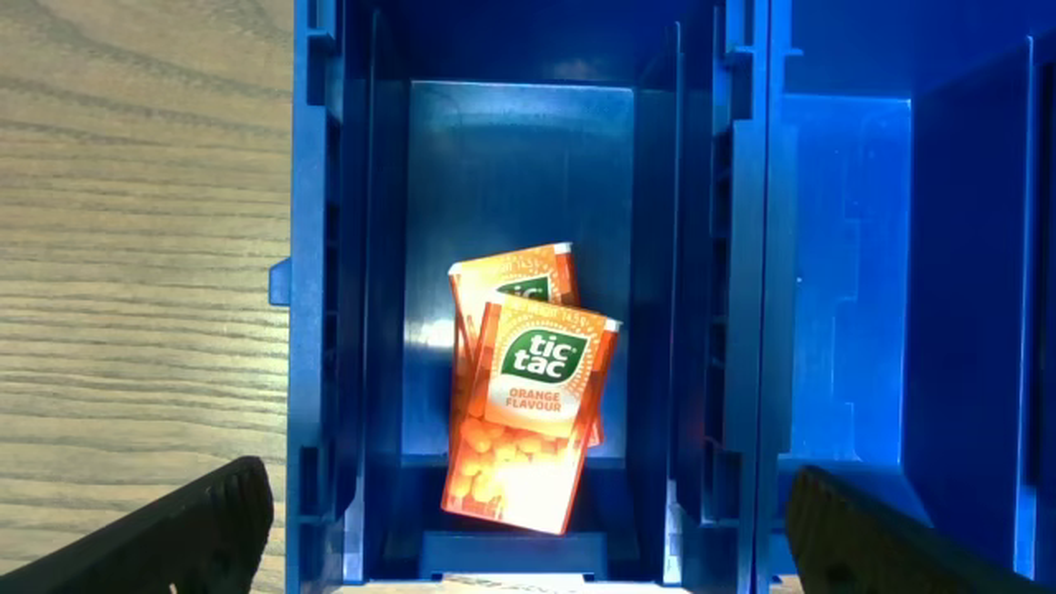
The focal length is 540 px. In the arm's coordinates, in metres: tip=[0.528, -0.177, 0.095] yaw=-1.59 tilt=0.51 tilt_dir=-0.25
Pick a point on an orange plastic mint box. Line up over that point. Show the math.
Orange plastic mint box: pixel (548, 344)
Where the gripper would land: (507, 435)
Error right in the image ≈ 0.011 m
Error up in the image ≈ 0.025 m
Image right, in the arm's axes = (cos(yaw), sin(yaw)) = (cos(-1.59), sin(-1.59)) = (-0.019, -1.000)
Image up, in the arm's axes = (-sin(yaw), cos(yaw)) = (1.000, -0.019)
Move = error right × image right + error up × image up = 0.011 × (-0.019, -1.000) + 0.025 × (1.000, -0.019) = (0.025, -0.011) m
Target = tip + move = (0.528, -0.177) + (0.025, -0.011) = (0.553, -0.188) m
Distance to move = √(0.025² + (-0.011)²) = 0.027 m
Lined up before the move (within 0.02 m)? 0.027 ≥ 0.02, so no
